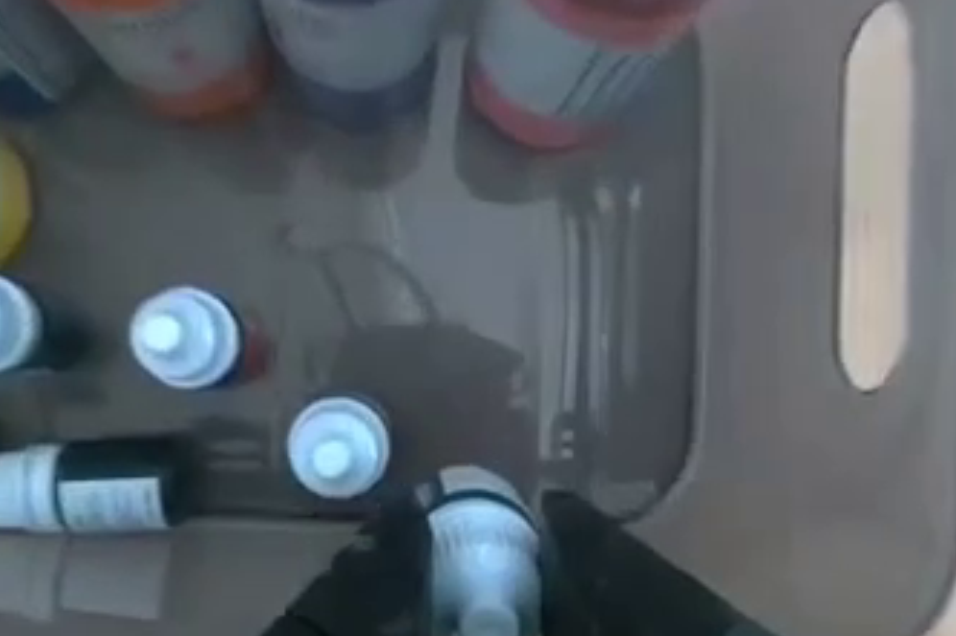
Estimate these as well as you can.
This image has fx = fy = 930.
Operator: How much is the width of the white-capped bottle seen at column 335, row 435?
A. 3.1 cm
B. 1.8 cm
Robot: B.
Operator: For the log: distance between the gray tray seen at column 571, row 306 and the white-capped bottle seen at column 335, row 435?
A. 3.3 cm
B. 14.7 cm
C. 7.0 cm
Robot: C.
